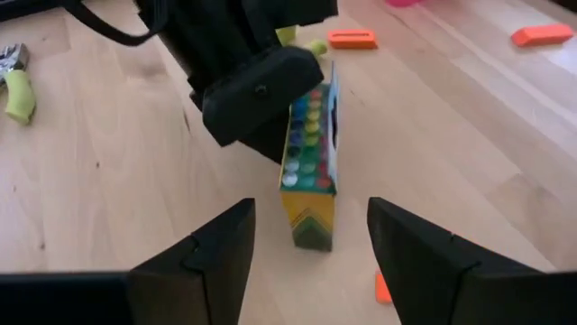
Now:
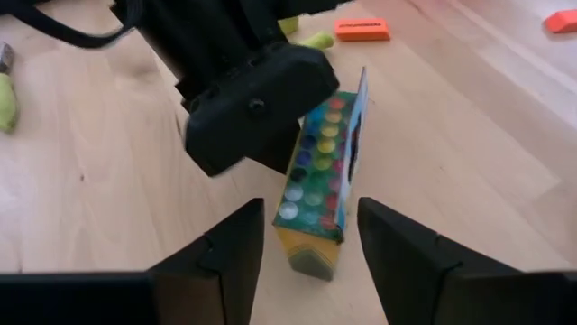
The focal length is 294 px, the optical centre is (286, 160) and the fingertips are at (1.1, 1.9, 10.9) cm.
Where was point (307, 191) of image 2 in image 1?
[302, 163]
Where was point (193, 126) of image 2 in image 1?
[211, 104]
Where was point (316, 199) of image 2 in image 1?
[311, 167]
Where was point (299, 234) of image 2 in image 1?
[300, 195]
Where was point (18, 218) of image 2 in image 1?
[38, 201]
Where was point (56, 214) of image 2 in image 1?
[74, 197]
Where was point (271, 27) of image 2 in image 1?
[270, 35]
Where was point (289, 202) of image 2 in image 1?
[289, 172]
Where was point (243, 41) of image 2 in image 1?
[247, 46]
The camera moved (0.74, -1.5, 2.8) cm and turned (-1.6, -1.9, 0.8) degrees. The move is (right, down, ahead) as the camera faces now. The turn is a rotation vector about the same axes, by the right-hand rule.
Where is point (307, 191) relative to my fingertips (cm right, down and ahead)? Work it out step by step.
In image 1: (302, 163)
Lens distortion: small
With the camera's turn undone = (302, 163) rotated by (1.6, 1.9, -0.8) degrees = (312, 154)
Parallax in y = 154 - 191 = -37 px
Pixels from centre = 154 - 160 = -6 px
Depth = (focal length * move down - pixels from centre * move ahead) / parallax = (294 * (-1.5) - (-6) * 2.8) / (-37) = (-441 - (-16.8)) / (-37) = -424.2 / (-37) = 11.5 cm
Right of the camera = (x - centre x) * depth / focal length = (307 - 286) * 11.5 / 294 = 0.8 cm
Down from the camera = (y - centre y) * depth / focal length = (191 - 160) * 11.5 / 294 = 1.2 cm
Offset = (right, down, depth) - fingertips = (0.8, 1.2, 11.5) - (1.1, 1.9, 10.9) = (-0.3, -0.7, 0.6) cm
Would closing now pinch that exact spot? maybe
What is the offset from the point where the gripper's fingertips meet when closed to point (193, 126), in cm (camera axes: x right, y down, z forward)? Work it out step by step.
In image 1: (211, 104)
Lens distortion: small
With the camera's turn undone = (211, 104) rotated by (1.6, 1.9, -0.8) degrees = (220, 97)
Parallax in y = 97 - 126 = -29 px
Pixels from centre = 97 - 160 = -63 px
Depth = (focal length * move down - pixels from centre * move ahead) / parallax = (294 * (-1.5) - (-63) * 2.8) / (-29) = (-441 - (-176.4)) / (-29) = -264.6 / (-29) = 9.1 cm
Right of the camera = (x - centre x) * depth / focal length = (193 - 286) * 9.1 / 294 = -2.9 cm
Down from the camera = (y - centre y) * depth / focal length = (126 - 160) * 9.1 / 294 = -1.1 cm
Offset = (right, down, depth) - fingertips = (-2.9, -1.1, 9.1) - (1.1, 1.9, 10.9) = (-4.0, -3.0, -1.8) cm
Would closing now pinch that exact spot? no
